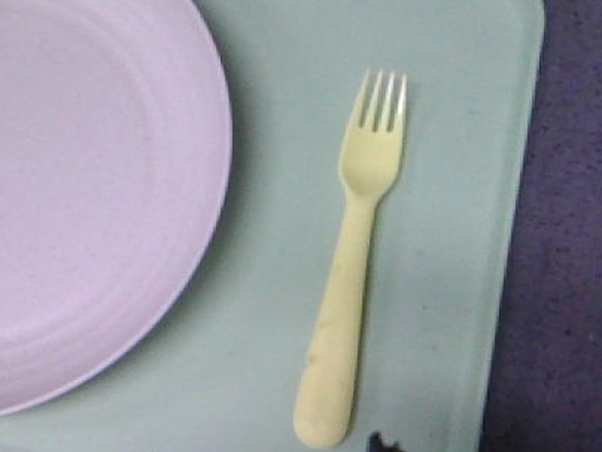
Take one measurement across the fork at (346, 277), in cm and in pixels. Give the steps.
Real size ≈ 16.3 cm
Endpoints: (314, 447), (385, 76)
Size in pixels = sqrt((385 - 314)^2 + (447 - 76)^2) = 378 px
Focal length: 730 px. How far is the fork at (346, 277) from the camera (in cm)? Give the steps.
Distance = focal length * real size / size in pixels = 730 * 16.3 / 378 = 31.5 cm
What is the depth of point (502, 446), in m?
0.29
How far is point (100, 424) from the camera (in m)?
0.30
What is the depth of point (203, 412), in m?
0.30
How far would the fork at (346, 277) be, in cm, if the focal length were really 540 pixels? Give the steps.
Distance = focal length * real size / size in pixels = 540 * 16.3 / 378 = 23.3 cm
